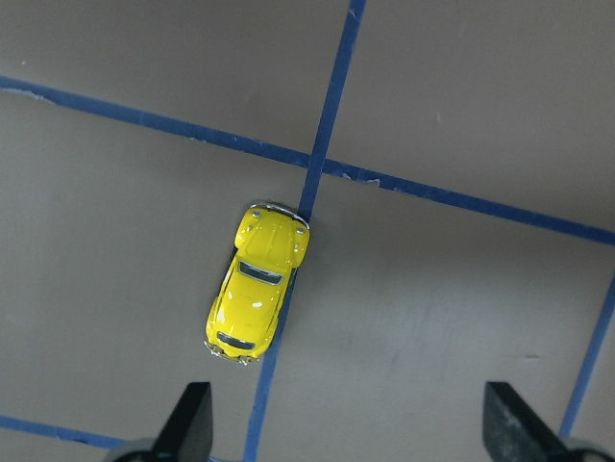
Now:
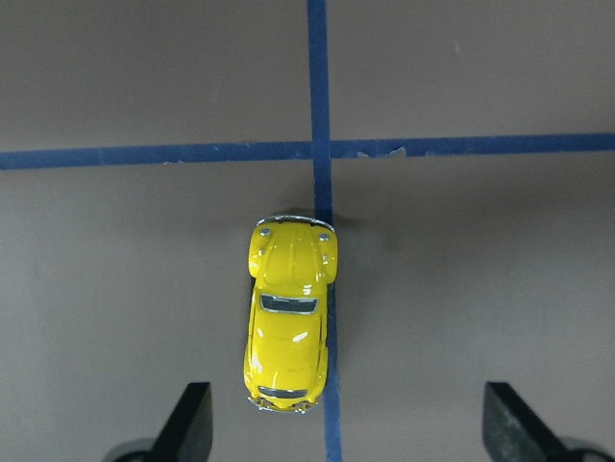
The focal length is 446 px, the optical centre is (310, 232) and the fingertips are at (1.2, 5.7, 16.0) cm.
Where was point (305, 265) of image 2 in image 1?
[280, 248]
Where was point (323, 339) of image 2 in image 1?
[278, 309]
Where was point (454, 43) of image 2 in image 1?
[437, 114]
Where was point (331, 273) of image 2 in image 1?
[297, 260]
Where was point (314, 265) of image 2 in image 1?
[287, 250]
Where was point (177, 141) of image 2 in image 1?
[206, 125]
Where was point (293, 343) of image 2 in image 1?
[255, 305]
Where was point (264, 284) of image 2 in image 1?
[244, 253]
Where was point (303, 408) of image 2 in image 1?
[246, 361]
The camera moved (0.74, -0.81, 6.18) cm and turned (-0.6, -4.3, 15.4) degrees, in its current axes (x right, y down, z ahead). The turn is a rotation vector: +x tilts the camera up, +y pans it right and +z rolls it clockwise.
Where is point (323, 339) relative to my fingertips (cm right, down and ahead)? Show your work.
In image 1: (278, 309)
Lens distortion: small
With the camera's turn undone = (278, 309) rotated by (0.6, 4.3, -15.4) degrees = (332, 305)
Disparity in y = 305 - 339 = -34 px
Pixels from centre = 305 - 232 = 73 px
Depth = (focal length * move down - pixels from centre * move ahead) / disparity = (446 * (-0.81) - 73 * 6.18) / (-34) = (-361.26 - 451.14) / (-34) = -812.4 / (-34) = 23.9 cm
Right of the camera = (x - centre x) * depth / focal length = (323 - 310) * 23.9 / 446 = 0.7 cm
Down from the camera = (y - centre y) * depth / focal length = (339 - 232) * 23.9 / 446 = 5.7 cm
From the fingertips = (right, down, depth) - fingertips = (0.7, 5.7, 23.9) - (1.2, 5.7, 16.0) = (-0.5, 0.0, 7.9) cm
Would closing now pinch that exact spot? no
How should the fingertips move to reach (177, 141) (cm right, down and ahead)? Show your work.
In image 1: (206, 125)
Lens distortion: small
With the camera's turn undone = (206, 125) rotated by (0.6, 4.3, -15.4) degrees = (215, 149)
Disparity in x = 215 - 177 = 38 px
Pixels from centre = 215 - 310 = -95 px
Depth = (focal length * move right - pixels from centre * move ahead) / disparity = (446 * 0.74 - (-95) * 6.18) / 38 = (330.04 - (-587.1)) / 38 = 917.14 / 38 = 24.1 cm
Right of the camera = (x - centre x) * depth / focal length = (177 - 310) * 24.1 / 446 = -7.2 cm
Down from the camera = (y - centre y) * depth / focal length = (141 - 232) * 24.1 / 446 = -4.9 cm
From the fingertips = (right, down, depth) - fingertips = (-7.2, -4.9, 24.1) - (1.2, 5.7, 16.0) = (-8.4, -10.6, 8.1) cm
Would closing now pinch that exact spot? no
